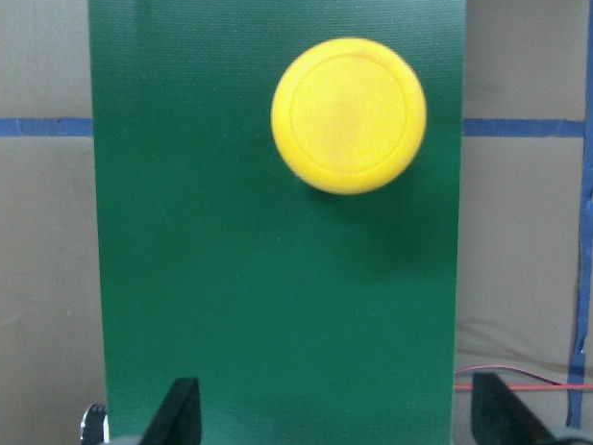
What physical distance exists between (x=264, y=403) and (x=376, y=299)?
0.214 feet

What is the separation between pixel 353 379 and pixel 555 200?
0.529 feet

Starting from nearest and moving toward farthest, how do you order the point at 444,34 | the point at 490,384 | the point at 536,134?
1. the point at 490,384
2. the point at 444,34
3. the point at 536,134

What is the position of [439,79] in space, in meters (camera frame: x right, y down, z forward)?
(0.057, -0.057, 0.178)

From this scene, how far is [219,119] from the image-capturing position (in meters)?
0.180

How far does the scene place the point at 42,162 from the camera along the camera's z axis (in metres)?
0.253

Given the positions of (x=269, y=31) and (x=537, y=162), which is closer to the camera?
(x=269, y=31)

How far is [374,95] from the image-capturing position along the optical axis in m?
0.140

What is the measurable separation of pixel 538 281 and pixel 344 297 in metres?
0.141

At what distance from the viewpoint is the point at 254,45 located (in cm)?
17.7

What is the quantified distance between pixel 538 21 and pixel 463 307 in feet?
0.543

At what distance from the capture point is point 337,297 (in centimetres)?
18.6

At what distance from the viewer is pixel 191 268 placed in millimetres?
185

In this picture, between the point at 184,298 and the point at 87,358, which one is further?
the point at 87,358

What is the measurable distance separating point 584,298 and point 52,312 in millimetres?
312

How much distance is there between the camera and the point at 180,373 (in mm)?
189

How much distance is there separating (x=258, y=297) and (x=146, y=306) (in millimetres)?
46

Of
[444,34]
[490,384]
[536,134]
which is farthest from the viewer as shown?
[536,134]

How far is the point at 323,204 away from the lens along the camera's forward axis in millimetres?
183

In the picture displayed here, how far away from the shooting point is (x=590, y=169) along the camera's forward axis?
25.3cm

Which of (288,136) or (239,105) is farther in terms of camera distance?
(239,105)

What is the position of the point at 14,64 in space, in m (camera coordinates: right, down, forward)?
(-0.156, -0.088, 0.248)

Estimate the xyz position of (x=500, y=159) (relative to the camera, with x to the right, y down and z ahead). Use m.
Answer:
(0.115, -0.036, 0.252)
